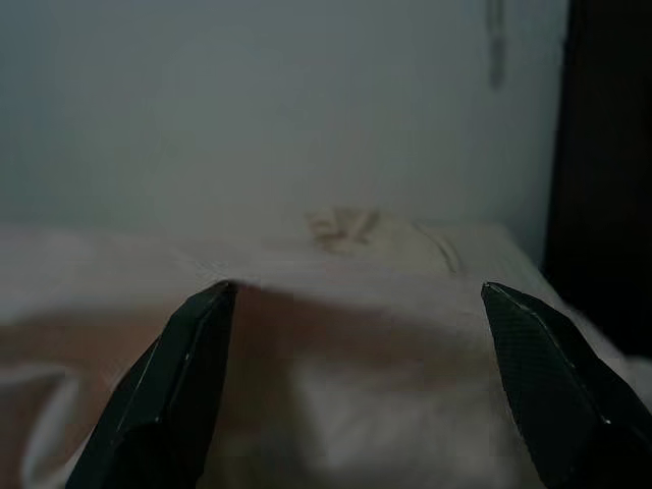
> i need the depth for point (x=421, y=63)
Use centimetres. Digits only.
81.7
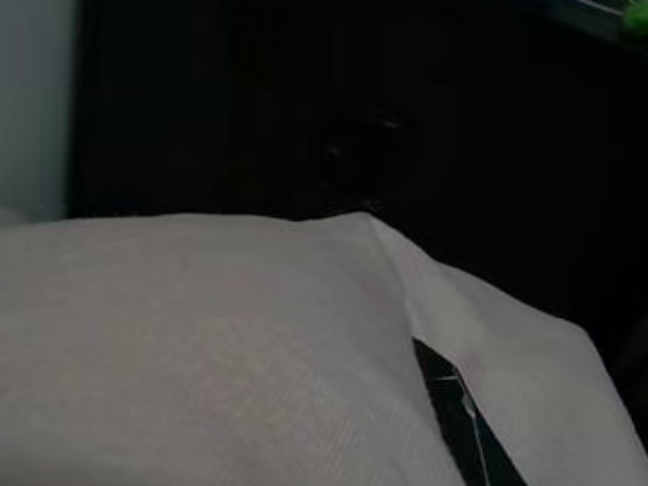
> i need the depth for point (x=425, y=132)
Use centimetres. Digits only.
65.1
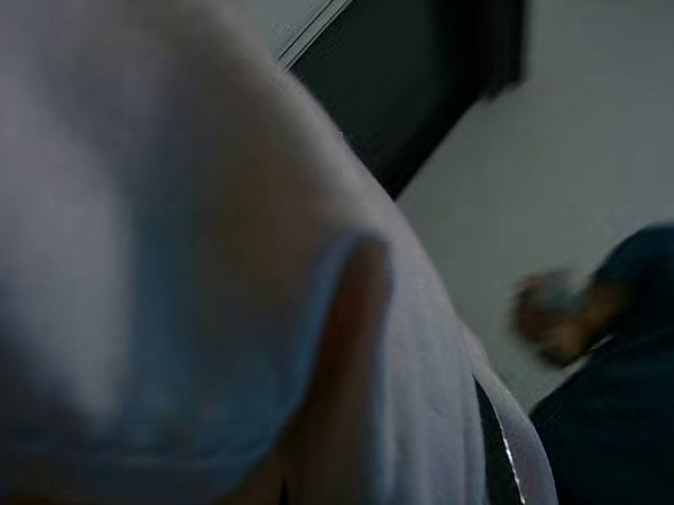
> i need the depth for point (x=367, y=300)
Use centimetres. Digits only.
6.0
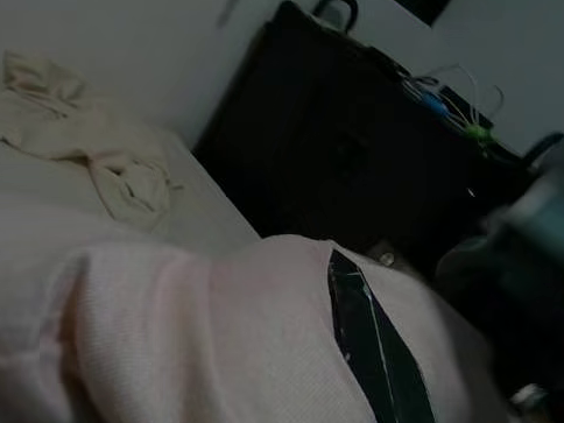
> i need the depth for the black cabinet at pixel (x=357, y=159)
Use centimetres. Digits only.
98.6
